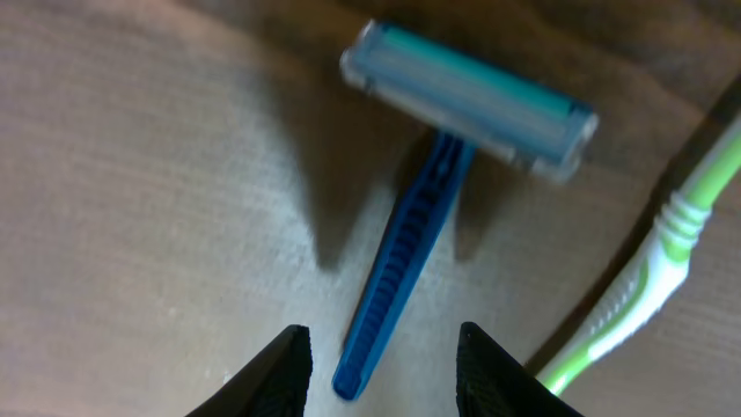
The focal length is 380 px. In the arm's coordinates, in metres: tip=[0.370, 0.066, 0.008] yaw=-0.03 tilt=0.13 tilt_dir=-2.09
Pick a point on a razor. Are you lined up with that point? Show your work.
Razor: at (494, 114)
Where the gripper would land: (373, 299)
Offset right in the image ≈ 0.020 m
Offset up in the image ≈ 0.060 m
Image right, in the arm's axes = (cos(yaw), sin(yaw)) = (cos(-0.03), sin(-0.03)) = (1.000, -0.030)
Image up, in the arm's axes = (-sin(yaw), cos(yaw)) = (0.030, 1.000)
Move = offset right × image right + offset up × image up = 0.020 × (1.000, -0.030) + 0.060 × (0.030, 1.000) = (0.022, 0.059) m
Goal = tip + move = (0.370, 0.066) + (0.022, 0.059) = (0.392, 0.125) m
Length of the move = √(0.022² + 0.059²) = 0.063 m
Lined up (within 0.02 m)? 0.063 ≥ 0.02, so no
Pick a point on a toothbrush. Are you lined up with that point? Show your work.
Toothbrush: at (652, 276)
Where the gripper would land: (373, 299)
Offset right in the image ≈ 0.066 m
Offset up in the image ≈ 0.019 m
Image right, in the arm's axes = (cos(yaw), sin(yaw)) = (cos(-0.03), sin(-0.03)) = (1.000, -0.030)
Image up, in the arm's axes = (-sin(yaw), cos(yaw)) = (0.030, 1.000)
Move = offset right × image right + offset up × image up = 0.066 × (1.000, -0.030) + 0.019 × (0.030, 1.000) = (0.067, 0.017) m
Goal = tip + move = (0.370, 0.066) + (0.067, 0.017) = (0.437, 0.083) m
Length of the move = √(0.067² + 0.017²) = 0.069 m
Lined up (within 0.02 m)? 0.069 ≥ 0.02, so no
